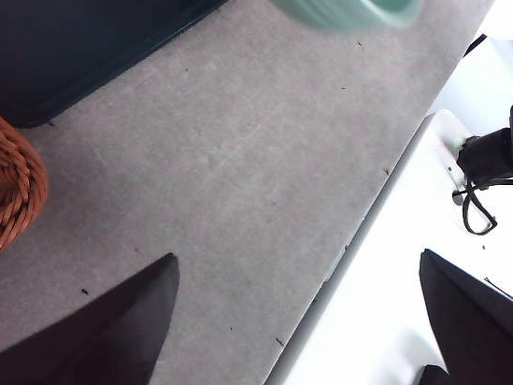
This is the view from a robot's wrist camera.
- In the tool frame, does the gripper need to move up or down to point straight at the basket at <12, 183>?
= down
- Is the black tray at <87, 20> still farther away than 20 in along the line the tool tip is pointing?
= Nope.
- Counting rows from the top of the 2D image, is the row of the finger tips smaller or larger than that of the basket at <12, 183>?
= Larger.
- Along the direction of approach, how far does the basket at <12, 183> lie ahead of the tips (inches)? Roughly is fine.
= 5
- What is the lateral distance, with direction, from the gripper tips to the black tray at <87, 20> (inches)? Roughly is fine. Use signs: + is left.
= 7
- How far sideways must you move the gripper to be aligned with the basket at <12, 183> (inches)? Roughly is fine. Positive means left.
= 6
